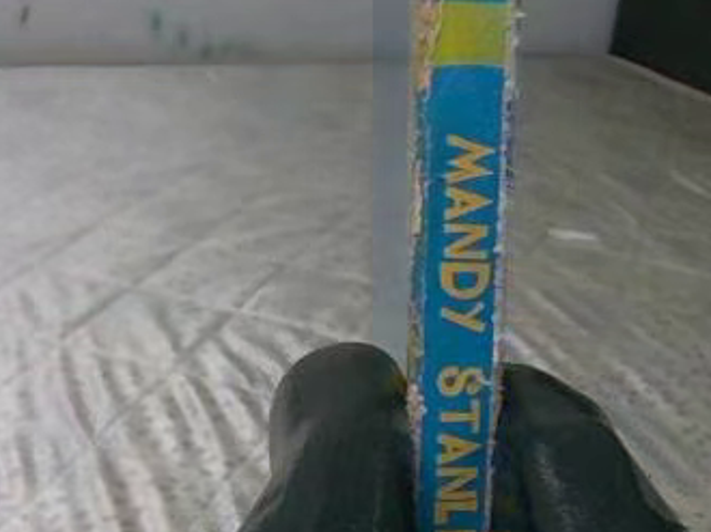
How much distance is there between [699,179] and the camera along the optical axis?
113.1cm

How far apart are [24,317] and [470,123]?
2.184 ft

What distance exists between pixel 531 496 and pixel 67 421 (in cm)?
55.0

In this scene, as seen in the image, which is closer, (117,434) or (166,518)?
(166,518)

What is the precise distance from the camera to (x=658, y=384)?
674 millimetres

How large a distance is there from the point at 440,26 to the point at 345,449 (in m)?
0.036

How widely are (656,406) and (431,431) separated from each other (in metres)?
0.621

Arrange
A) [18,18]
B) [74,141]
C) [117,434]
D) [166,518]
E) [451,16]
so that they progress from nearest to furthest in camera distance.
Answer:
[451,16], [166,518], [117,434], [74,141], [18,18]

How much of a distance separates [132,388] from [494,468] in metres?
0.566

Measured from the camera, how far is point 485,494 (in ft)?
0.244

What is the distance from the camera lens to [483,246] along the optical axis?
73 mm

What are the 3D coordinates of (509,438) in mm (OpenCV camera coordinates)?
(13, 15, 75)

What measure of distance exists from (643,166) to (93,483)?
86.1 centimetres

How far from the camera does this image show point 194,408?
1.965 feet

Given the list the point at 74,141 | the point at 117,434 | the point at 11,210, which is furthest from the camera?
the point at 74,141

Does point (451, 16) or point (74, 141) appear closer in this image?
point (451, 16)

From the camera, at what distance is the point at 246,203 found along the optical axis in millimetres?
912

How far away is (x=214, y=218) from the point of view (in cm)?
87.3

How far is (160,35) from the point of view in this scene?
1.352m

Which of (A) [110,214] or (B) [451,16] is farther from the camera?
(A) [110,214]

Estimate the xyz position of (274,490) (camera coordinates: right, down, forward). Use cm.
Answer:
(-0.7, 1.9, 7.4)

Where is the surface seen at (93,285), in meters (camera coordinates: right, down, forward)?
(-0.216, 0.017, 0.736)

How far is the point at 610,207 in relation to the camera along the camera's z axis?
1.004 meters
